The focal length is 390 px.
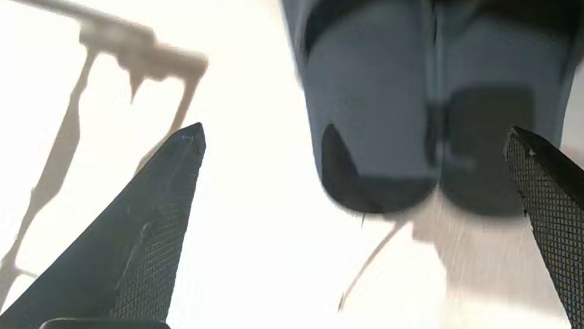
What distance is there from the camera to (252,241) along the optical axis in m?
0.345

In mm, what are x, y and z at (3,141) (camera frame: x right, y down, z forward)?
(-266, -22, 383)

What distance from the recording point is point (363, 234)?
0.328 meters

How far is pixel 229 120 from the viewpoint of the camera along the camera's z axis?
34.5 centimetres

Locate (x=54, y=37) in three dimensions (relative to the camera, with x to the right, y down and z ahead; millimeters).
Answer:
(-217, -117, 371)

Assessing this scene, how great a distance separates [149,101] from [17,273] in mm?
203

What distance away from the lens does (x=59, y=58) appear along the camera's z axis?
14.60 inches

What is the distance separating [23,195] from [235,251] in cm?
20.7

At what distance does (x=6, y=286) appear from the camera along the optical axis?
387mm

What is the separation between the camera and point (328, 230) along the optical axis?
33.3 centimetres

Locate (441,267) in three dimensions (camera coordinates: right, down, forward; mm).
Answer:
(125, 86, 317)

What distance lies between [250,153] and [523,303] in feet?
0.855

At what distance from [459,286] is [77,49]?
1.302 ft

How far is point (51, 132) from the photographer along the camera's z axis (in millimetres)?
375

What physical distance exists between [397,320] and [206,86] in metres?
0.258

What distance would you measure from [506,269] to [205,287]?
0.844 feet

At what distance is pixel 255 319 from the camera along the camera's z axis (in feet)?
1.136

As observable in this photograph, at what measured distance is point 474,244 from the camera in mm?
311
